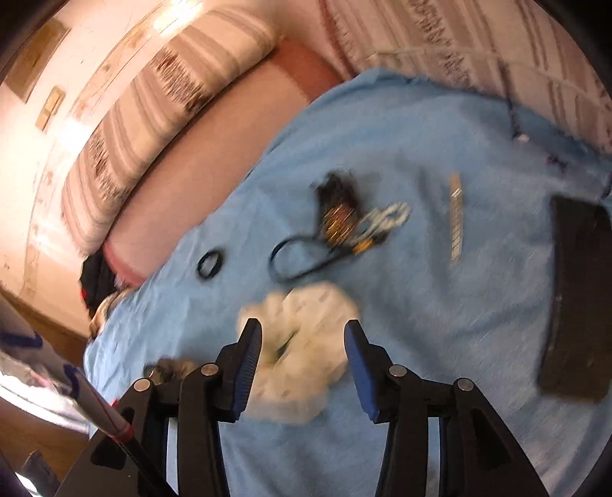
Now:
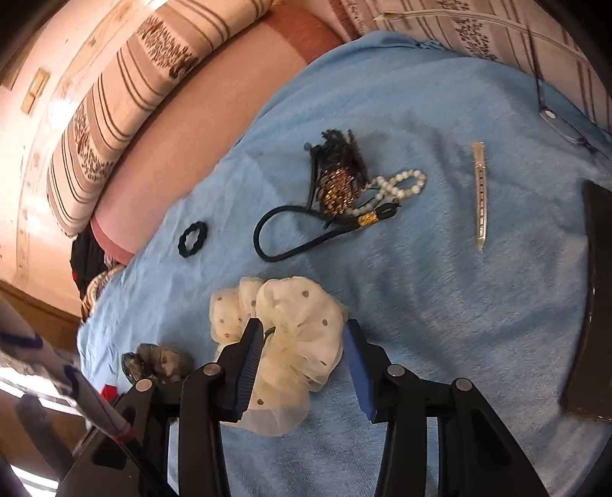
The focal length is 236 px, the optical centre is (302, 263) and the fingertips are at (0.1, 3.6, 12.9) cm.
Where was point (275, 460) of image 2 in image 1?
[288, 454]
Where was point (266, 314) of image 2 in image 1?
[284, 321]
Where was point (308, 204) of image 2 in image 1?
[315, 234]
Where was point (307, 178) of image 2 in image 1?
[314, 211]
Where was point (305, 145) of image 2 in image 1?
[312, 184]
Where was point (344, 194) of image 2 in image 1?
[344, 227]
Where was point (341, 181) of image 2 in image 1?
[341, 216]
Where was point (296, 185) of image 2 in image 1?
[305, 217]
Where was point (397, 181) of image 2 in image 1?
[388, 213]
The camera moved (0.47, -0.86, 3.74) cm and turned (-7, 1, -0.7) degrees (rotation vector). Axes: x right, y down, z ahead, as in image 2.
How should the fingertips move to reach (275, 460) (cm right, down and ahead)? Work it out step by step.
Same point in image 1: (288, 454)
Lens distortion: too large to triangulate
Depth ~ 13.5 cm
Right of the camera ~ -2.0 cm
Down from the camera ~ 15.4 cm
From the fingertips = (right, down, depth) - fingertips = (-2.0, 15.4, 13.5) - (0.1, 3.6, 12.9) = (-2.1, 11.8, 0.6) cm
If I closed now, would that point be between the fingertips? no
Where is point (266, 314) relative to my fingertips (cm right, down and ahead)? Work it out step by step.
Same point in image 1: (284, 321)
Lens distortion: small
Corrected for the turn = (284, 321) rotated by (7, -1, 0.7) degrees = (280, 291)
Parallax in y = 291 - 314 = -23 px
Pixels from centre = 291 - 263 = 28 px
Depth = (focal length * move down - pixels from centre * move ahead) / parallax = (236 * (-0.86) - 28 * 3.74) / (-23) = (-202.96 - 104.72) / (-23) = -307.68 / (-23) = 13.4 cm
Right of the camera = (x - centre x) * depth / focal length = (266 - 302) * 13.4 / 236 = -2.0 cm
Down from the camera = (y - centre y) * depth / focal length = (314 - 263) * 13.4 / 236 = 2.9 cm
From the fingertips = (right, down, depth) - fingertips = (-2.0, 2.9, 13.4) - (0.1, 3.6, 12.9) = (-2.1, -0.7, 0.5) cm
If I closed now, would that point be between the fingertips? maybe
